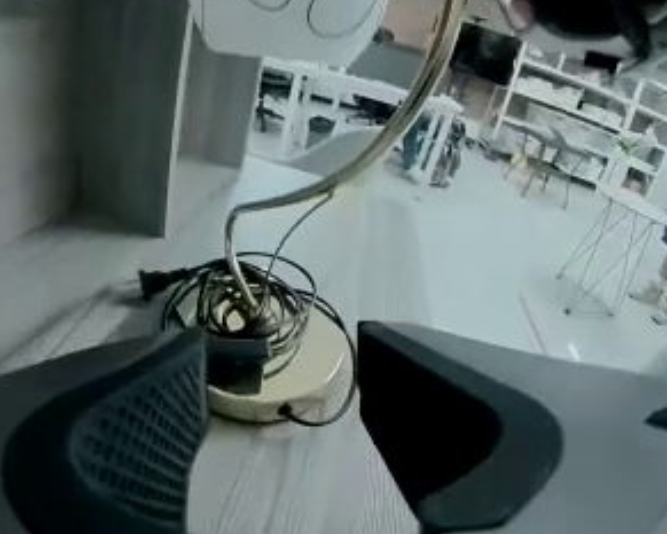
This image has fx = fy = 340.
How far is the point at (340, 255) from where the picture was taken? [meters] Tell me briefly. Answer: Along the camera's viewing axis, the point at (340, 255) is 0.489m out.
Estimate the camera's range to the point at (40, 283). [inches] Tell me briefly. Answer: The depth of the point at (40, 283) is 9.8in.
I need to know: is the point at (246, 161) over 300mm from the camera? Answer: yes
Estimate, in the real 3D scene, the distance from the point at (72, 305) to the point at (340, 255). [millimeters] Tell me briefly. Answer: Measured point to point, the point at (72, 305) and the point at (340, 255) are 334mm apart.
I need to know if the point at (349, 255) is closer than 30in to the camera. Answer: yes
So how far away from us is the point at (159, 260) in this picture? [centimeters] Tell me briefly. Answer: Relative to the camera, the point at (159, 260) sits at a depth of 34.0cm.
